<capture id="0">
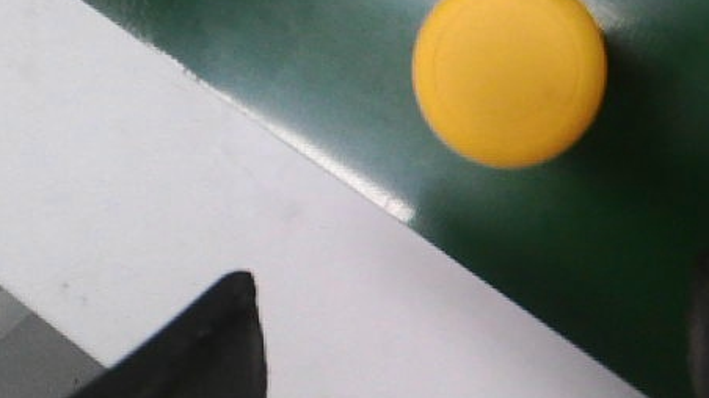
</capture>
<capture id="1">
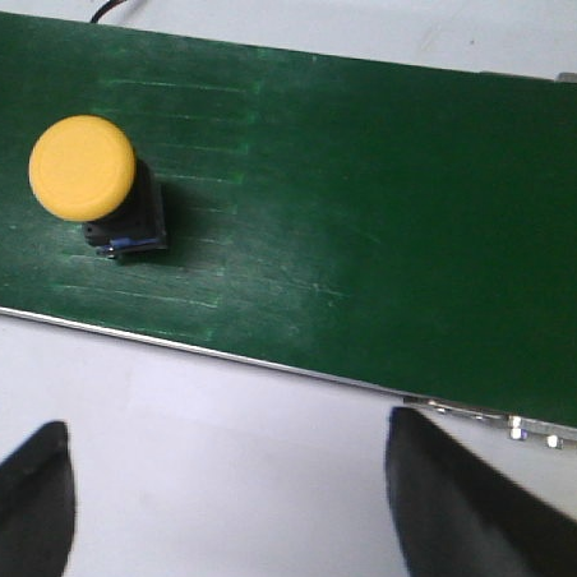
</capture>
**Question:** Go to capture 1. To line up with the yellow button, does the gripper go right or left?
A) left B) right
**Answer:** A

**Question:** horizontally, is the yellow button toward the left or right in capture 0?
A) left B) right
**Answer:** B

